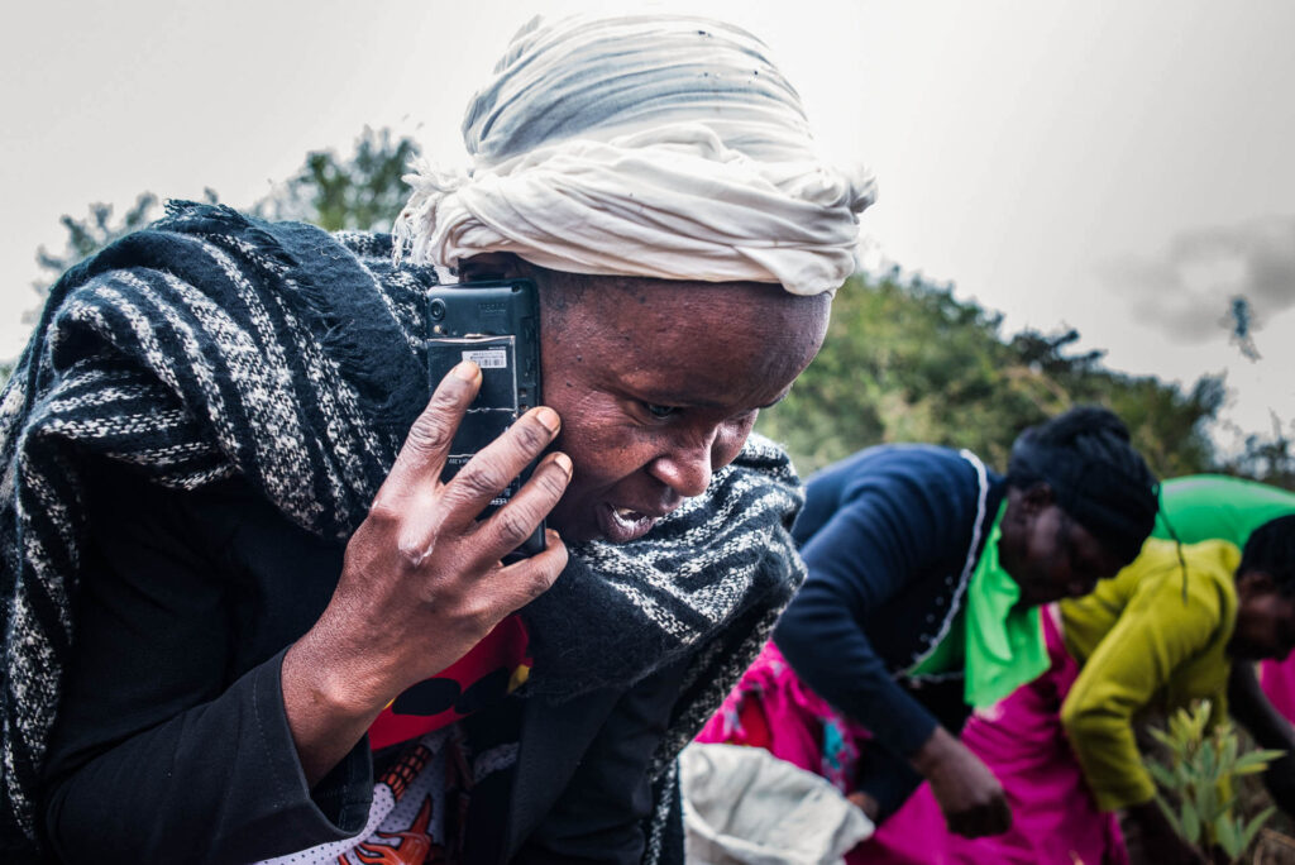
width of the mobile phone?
62mm
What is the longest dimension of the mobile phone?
152mm
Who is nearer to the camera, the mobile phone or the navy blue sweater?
the mobile phone
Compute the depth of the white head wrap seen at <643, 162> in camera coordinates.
624mm
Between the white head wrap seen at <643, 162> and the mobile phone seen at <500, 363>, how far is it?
133mm
